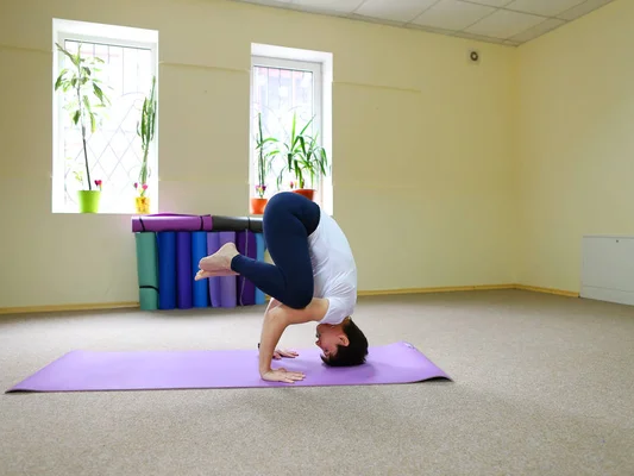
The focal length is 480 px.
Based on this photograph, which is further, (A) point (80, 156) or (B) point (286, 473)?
(A) point (80, 156)

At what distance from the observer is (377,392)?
182 cm

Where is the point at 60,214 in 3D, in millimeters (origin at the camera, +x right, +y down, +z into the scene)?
(-1997, -181, 3732)

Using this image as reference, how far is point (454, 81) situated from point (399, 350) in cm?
356

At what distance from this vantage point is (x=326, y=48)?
4.54 meters

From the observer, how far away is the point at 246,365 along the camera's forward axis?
84.4 inches

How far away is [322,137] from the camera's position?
4738 millimetres

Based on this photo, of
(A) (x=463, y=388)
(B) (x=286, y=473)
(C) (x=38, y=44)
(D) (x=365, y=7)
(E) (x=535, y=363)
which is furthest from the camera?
(D) (x=365, y=7)

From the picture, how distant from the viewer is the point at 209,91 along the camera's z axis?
13.6 feet

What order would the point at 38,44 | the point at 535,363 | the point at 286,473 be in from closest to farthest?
the point at 286,473, the point at 535,363, the point at 38,44

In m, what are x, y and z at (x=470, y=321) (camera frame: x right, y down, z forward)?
(1.05, 0.57, 3.28)

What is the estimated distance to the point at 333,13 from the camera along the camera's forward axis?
449 cm

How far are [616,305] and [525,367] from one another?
2330 millimetres

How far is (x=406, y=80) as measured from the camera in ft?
15.8

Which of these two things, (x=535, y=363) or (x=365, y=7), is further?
(x=365, y=7)

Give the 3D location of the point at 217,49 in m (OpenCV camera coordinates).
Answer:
(-0.87, -1.63, 4.16)

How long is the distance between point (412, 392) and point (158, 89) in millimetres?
3302

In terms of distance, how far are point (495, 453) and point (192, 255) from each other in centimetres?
289

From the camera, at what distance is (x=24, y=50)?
3665 mm

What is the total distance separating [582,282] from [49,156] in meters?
4.70

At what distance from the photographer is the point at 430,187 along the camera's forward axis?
4.91 m

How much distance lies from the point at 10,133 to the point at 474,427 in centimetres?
379
